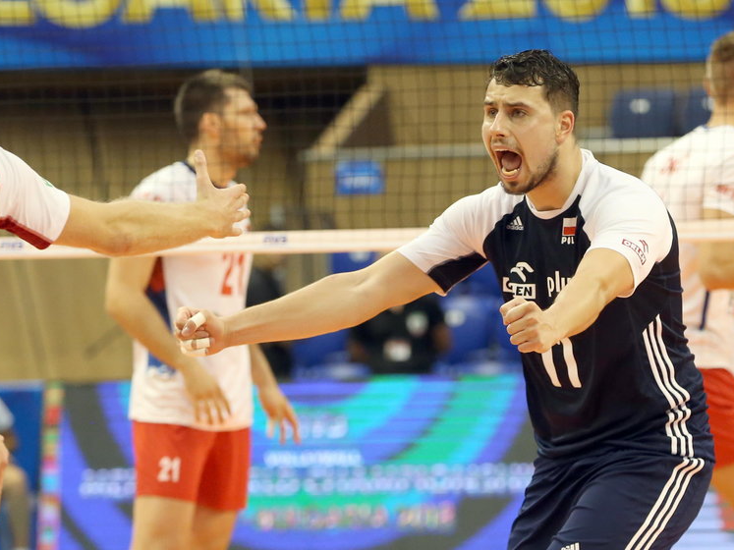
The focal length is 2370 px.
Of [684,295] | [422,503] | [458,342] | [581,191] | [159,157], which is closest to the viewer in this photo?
[581,191]

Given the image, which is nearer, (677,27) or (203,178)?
(203,178)

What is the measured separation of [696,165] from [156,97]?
3.96 meters

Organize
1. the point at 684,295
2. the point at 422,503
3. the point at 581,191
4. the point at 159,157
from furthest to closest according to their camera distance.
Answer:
the point at 159,157 → the point at 422,503 → the point at 684,295 → the point at 581,191

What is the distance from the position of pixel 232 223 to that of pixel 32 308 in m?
16.8

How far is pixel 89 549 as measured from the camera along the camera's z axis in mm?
16704

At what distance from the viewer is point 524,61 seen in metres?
8.12

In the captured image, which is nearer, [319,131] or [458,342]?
[458,342]

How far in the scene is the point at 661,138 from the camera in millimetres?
22655

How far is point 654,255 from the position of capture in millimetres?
7722

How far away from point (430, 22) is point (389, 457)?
23.5 ft

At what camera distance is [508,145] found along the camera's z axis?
316 inches

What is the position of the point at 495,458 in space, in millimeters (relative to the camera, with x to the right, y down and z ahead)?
(908, 1293, 16749)

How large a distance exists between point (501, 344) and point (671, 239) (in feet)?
46.0

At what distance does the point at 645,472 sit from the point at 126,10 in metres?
16.2

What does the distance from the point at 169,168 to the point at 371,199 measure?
11.3m

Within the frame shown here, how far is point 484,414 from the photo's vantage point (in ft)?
55.5

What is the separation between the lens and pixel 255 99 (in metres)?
24.9

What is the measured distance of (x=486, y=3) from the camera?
21468 millimetres

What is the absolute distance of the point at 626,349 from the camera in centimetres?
806

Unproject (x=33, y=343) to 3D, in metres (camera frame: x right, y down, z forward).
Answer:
(-3.53, 0.72, 25.19)

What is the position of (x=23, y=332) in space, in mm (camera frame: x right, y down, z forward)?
(-3638, 608, 25112)

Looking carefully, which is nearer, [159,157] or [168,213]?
[168,213]
